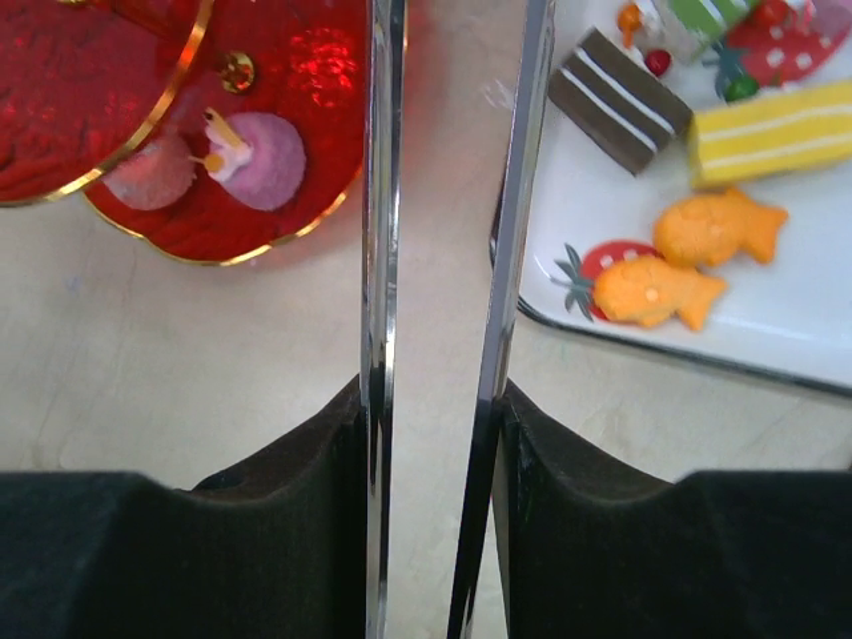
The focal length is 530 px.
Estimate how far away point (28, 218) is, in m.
0.380
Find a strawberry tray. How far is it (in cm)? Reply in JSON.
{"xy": [782, 318], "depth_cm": 25.7}
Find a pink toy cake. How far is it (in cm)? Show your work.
Location: (155, 179)
Edges: (121, 202), (189, 153)
Size in pixels = sqrt((189 - 121)^2 + (202 - 153)^2) = 84 px
Actual size: about 5.1 cm
Depth = focal length * actual size / size in pixels = 530 * 5.1 / 84 = 32.2 cm
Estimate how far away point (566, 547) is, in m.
0.060
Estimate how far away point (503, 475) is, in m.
0.113
